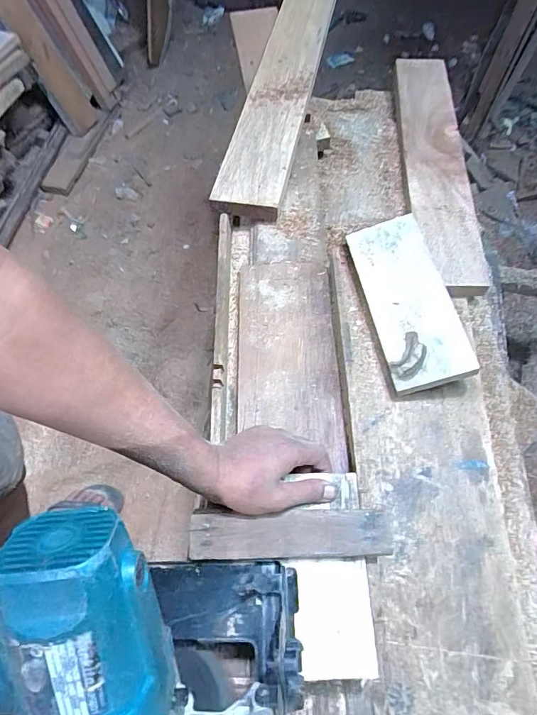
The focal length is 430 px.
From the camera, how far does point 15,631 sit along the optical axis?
239 millimetres

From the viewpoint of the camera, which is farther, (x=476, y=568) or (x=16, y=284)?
(x=476, y=568)

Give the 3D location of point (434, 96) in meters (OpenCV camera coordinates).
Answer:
(0.356, -0.561, 0.927)

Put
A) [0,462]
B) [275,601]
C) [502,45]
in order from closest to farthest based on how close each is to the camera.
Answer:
[275,601] → [0,462] → [502,45]

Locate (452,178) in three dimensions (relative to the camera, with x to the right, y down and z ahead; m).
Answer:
(0.327, -0.319, 0.769)

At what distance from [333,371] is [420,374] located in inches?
5.00

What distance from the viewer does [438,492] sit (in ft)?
1.760

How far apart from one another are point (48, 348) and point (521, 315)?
115.6 centimetres

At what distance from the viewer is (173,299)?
1438mm

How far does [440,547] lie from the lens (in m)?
0.506

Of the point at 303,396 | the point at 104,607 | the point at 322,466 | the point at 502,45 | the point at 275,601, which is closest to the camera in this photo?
the point at 104,607

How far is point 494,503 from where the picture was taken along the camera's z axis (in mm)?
532

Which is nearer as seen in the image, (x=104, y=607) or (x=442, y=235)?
(x=104, y=607)

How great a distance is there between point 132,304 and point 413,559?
118.4cm

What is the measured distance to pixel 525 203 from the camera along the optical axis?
1.694 metres

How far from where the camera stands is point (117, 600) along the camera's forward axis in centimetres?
25.5

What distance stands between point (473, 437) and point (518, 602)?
0.626 feet

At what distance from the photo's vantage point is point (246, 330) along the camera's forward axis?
0.584 meters

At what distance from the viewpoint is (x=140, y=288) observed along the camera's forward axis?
1.451m

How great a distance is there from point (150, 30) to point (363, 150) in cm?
182.9

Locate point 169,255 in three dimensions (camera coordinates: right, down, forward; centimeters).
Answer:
(-35.0, -36.2, 152.4)

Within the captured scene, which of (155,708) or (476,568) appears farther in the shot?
(476,568)

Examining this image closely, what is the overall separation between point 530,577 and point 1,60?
6.525 feet
